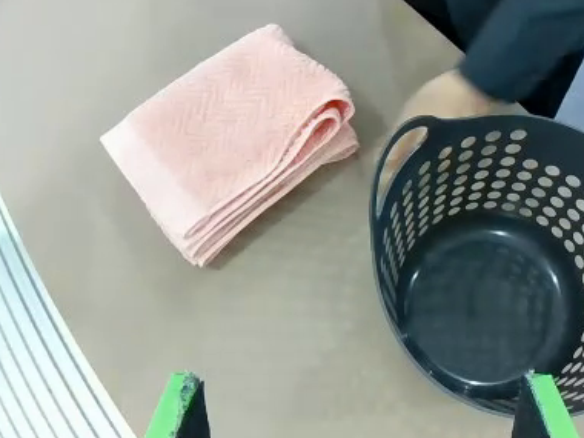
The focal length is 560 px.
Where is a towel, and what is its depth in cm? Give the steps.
Location: (232, 139)
Endpoints: (146, 205), (326, 68)
Span in the image = √((326 - 146)² + (205 - 68)²) = 226 px
Real span ≈ 24.7 cm
Distance = focal length · real span / span in the image = 560 · 24.7 / 226 = 61.2 cm
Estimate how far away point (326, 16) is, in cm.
71.9
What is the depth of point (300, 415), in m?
0.554
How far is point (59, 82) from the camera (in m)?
0.711
